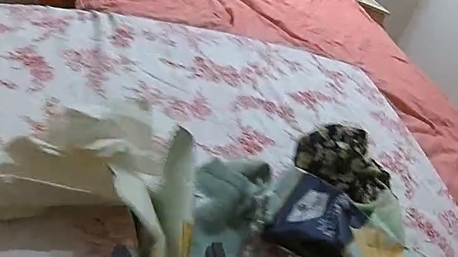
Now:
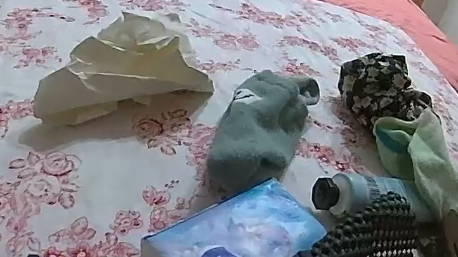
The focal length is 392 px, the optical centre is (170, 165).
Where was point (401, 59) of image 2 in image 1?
[361, 132]
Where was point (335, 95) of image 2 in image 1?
[289, 168]
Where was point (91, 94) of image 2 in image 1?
[28, 202]
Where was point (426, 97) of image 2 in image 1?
[384, 174]
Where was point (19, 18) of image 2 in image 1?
out of view
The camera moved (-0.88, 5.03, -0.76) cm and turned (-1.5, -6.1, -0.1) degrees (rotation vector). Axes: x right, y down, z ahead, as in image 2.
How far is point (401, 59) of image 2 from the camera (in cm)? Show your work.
Match in image 1: (361, 132)
Lens distortion: too large to triangulate
Estimated depth ≈ 24.2 cm
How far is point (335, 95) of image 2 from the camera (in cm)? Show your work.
Match in image 1: (289, 168)
Lens distortion: too large to triangulate
Estimated depth ≈ 28.3 cm
